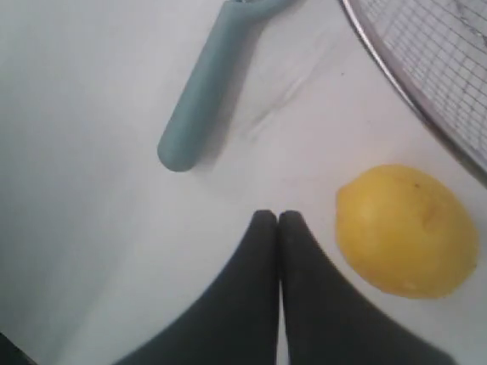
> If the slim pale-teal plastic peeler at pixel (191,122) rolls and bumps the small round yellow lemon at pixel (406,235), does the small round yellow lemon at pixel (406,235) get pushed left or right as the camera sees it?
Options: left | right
right
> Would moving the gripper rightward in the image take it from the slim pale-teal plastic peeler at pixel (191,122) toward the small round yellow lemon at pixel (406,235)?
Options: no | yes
yes
